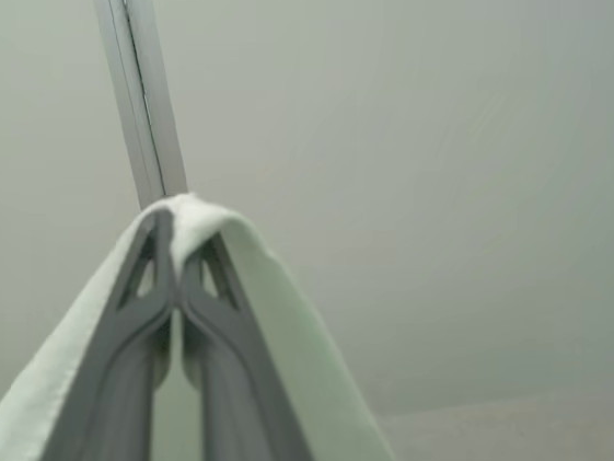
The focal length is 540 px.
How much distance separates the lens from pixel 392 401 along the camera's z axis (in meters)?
0.781

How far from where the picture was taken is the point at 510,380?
78.0cm

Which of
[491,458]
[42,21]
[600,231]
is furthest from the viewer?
[600,231]

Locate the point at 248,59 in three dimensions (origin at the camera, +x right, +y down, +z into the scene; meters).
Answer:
(-0.072, -0.216, 0.669)

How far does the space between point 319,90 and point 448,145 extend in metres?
0.171

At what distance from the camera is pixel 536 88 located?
696 millimetres

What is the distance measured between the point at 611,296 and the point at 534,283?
0.303 ft

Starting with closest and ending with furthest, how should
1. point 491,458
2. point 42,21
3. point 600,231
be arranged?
1. point 491,458
2. point 42,21
3. point 600,231

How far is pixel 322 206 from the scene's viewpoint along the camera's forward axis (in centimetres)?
71.6

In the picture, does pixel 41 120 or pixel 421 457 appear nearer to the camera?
pixel 421 457

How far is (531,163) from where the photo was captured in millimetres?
716

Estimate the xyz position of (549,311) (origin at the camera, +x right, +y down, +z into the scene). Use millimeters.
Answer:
(300, 100, 760)

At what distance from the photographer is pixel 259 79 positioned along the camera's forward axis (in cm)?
67.6

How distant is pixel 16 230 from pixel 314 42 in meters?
0.473

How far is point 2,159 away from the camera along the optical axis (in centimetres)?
66.4

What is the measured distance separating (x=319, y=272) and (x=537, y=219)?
27.3 cm

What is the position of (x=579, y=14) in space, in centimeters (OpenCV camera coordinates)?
(31.1, -25.1, 67.9)

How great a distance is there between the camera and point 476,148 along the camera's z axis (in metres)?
0.709

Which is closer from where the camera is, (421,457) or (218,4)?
(421,457)

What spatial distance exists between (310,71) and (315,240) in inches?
8.52

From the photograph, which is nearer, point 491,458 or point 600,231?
point 491,458

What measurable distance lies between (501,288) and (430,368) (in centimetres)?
13.9

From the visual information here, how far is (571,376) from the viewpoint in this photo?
0.779m
